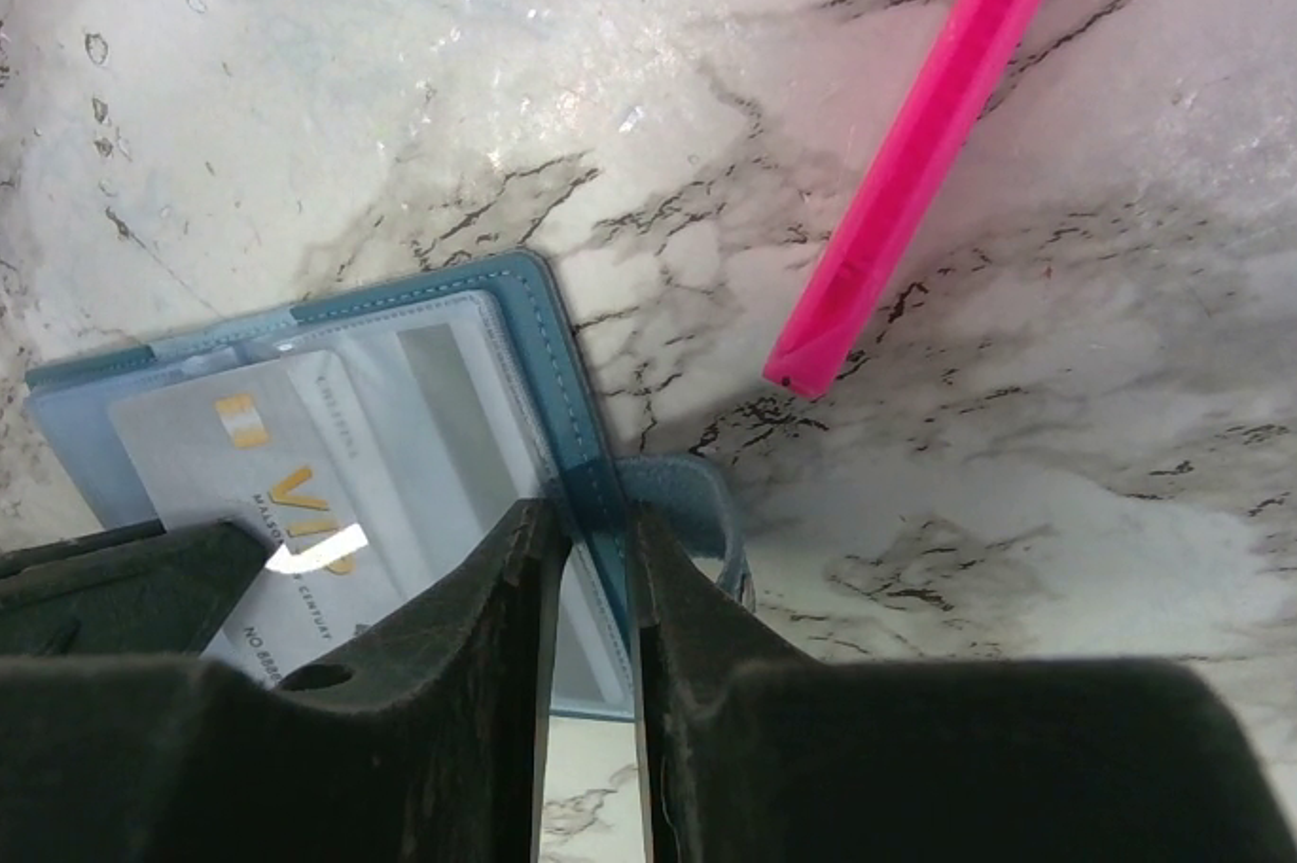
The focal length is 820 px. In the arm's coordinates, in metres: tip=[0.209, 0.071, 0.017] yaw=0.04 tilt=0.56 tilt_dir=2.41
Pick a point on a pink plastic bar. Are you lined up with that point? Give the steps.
Pink plastic bar: pixel (900, 171)
Going straight down, the gripper lands at: (592, 513)
Offset right in the image ≈ 0.047 m
Offset up in the image ≈ 0.069 m
Image right, in the arm's axes = (cos(yaw), sin(yaw)) = (cos(0.04), sin(0.04)) = (0.999, 0.040)
Image up, in the arm's axes = (-sin(yaw), cos(yaw)) = (-0.040, 0.999)
Move = offset right × image right + offset up × image up = 0.047 × (0.999, 0.040) + 0.069 × (-0.040, 0.999) = (0.044, 0.071) m
Goal = tip + move = (0.209, 0.071) + (0.044, 0.071) = (0.253, 0.142) m
Length of the move = √(0.044² + 0.071²) = 0.084 m
Lined up (within 0.02 m)? 0.084 ≥ 0.02, so no
